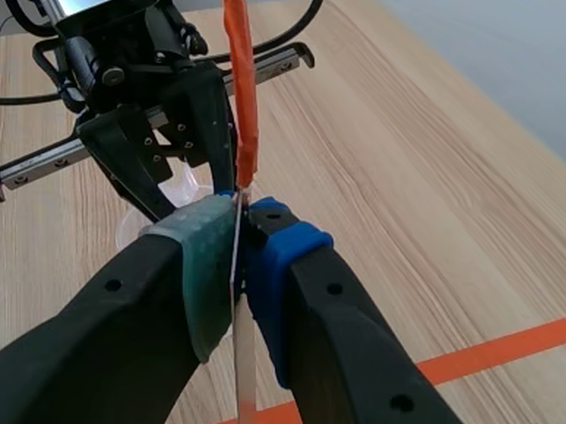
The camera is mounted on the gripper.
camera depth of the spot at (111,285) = 3in.
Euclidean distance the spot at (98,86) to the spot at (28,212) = 11in.
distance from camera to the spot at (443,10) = 41in.
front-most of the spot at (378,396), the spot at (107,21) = The spot at (378,396).
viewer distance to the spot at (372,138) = 24in.
